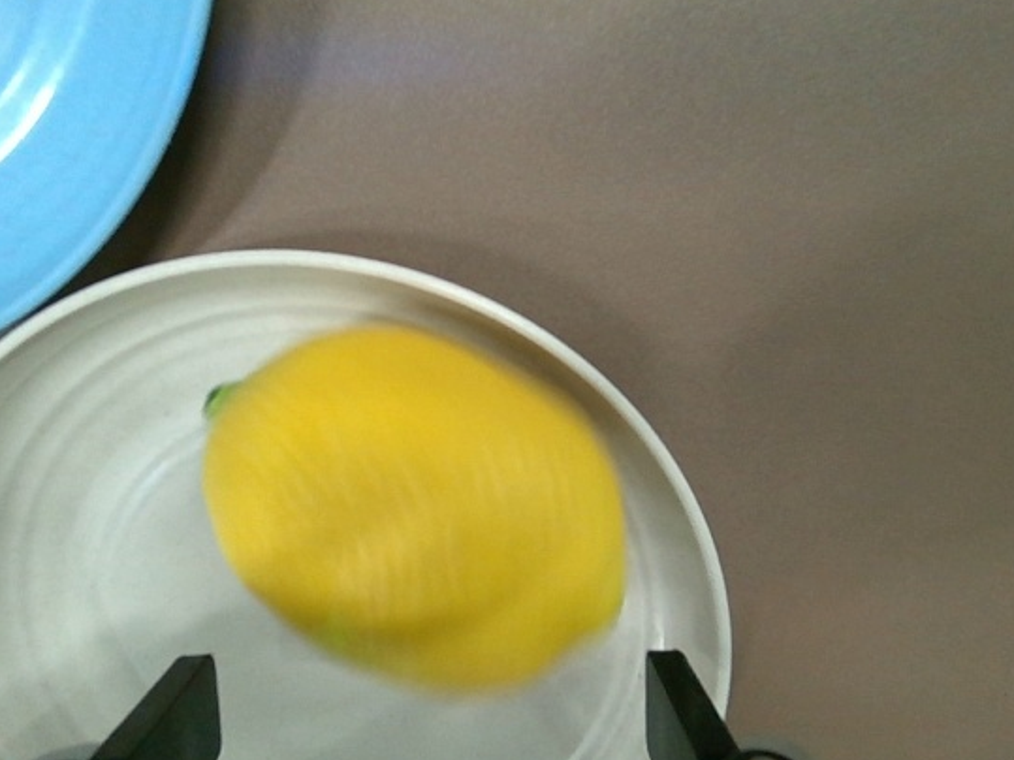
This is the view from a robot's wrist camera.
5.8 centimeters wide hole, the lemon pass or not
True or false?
false
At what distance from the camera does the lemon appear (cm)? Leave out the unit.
14.4
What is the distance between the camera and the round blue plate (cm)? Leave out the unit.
15.2
